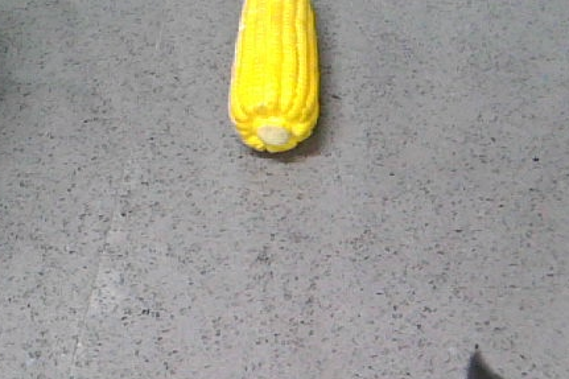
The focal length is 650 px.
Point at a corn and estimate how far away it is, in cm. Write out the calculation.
Location: (275, 106)
Edge pixels: (235, 53), (317, 53)
Apparent size = 317 − 235 = 82 px
True size ≈ 4.8 cm
Distance from the camera = focal length × true size / apparent size = 650 × 4.8 / 82 = 38.0 cm
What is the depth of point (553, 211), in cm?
35.2
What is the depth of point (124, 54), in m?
0.446
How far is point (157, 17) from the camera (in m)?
0.473
